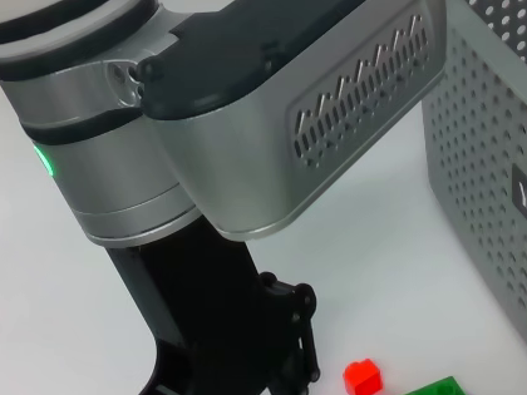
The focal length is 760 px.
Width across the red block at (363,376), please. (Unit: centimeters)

1.8 centimeters.

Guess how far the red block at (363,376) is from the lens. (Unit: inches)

14.3 inches.

